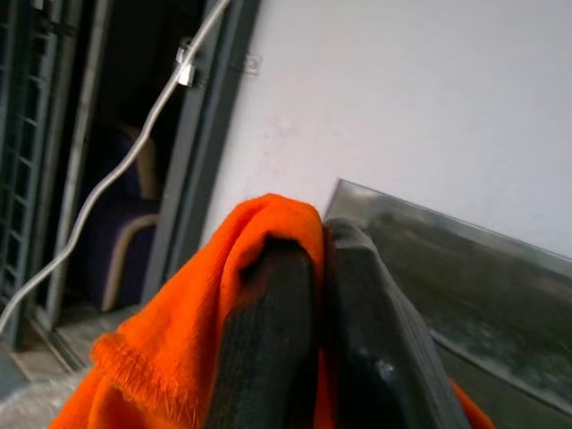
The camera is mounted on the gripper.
depth of the point at (172, 238) About 77.3 cm.
If I'm looking through this camera, how far away is the point at (164, 378)? About 6.7 cm.
What's the distance from my viewpoint to the point at (174, 279)? About 7.9 cm.
I'm trying to figure out how much farther back the point at (23, 85) is than the point at (482, 360). Any idea? About 86.3 cm.
Seen from the camera, which is farther off, the point at (139, 317) or the point at (335, 164)? The point at (335, 164).
How far is the point at (335, 164) located from the point at (164, 378)? About 54.9 cm.
